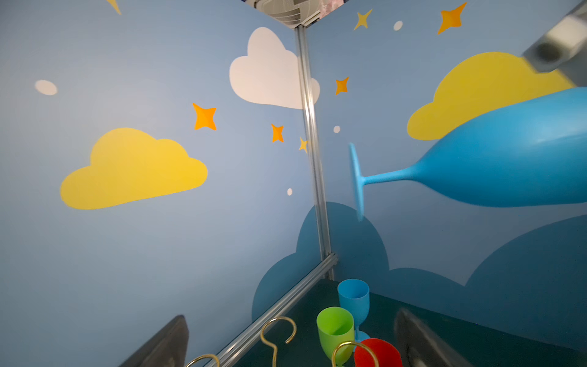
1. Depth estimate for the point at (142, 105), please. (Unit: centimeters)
Approx. 40.9 cm.
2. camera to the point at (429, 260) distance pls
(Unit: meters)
Approx. 0.680 m.
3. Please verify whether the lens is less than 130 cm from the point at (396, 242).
Yes.
